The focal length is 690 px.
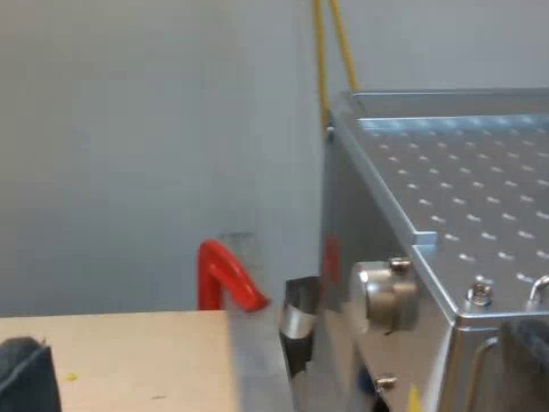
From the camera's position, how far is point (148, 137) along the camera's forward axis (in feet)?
2.562

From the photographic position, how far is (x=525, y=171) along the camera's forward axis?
1.271ft

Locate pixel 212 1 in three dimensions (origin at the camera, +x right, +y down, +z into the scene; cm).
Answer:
(-6.4, -21.1, 72.5)

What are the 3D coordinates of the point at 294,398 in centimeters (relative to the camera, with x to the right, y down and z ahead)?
(1.8, 17.0, 60.9)

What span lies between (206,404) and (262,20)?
1.308 ft

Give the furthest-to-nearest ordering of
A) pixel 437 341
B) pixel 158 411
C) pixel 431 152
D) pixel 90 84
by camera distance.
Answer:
pixel 90 84 → pixel 158 411 → pixel 431 152 → pixel 437 341

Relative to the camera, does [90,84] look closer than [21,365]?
No

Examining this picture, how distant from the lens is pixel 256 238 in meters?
0.838

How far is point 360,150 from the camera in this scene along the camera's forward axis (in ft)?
1.339

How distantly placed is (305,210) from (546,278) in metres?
0.567

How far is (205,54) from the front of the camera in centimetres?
74.8

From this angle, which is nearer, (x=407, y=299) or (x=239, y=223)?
(x=407, y=299)

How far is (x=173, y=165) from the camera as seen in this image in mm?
799

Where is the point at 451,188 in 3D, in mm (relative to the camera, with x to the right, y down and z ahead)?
(93, -9, 367)

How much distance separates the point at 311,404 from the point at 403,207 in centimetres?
27.9

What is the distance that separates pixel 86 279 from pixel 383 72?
43.1cm

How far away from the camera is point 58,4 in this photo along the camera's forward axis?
27.93 inches

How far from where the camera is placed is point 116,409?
658 mm

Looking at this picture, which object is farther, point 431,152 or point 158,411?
point 158,411

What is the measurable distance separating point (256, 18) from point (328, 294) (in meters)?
0.359

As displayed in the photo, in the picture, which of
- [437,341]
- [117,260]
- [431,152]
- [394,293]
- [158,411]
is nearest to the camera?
[437,341]

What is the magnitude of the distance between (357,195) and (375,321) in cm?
9.5

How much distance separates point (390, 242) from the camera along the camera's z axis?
0.351 m
